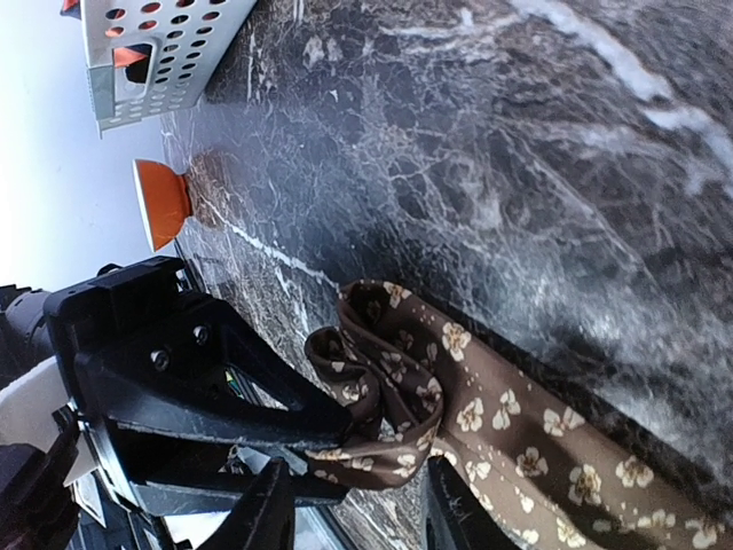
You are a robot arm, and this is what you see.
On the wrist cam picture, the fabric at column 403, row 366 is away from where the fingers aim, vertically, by 1.0 cm up.
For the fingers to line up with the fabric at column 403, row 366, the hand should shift 1.5 cm right.
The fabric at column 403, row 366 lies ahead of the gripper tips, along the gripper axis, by 3.5 cm.
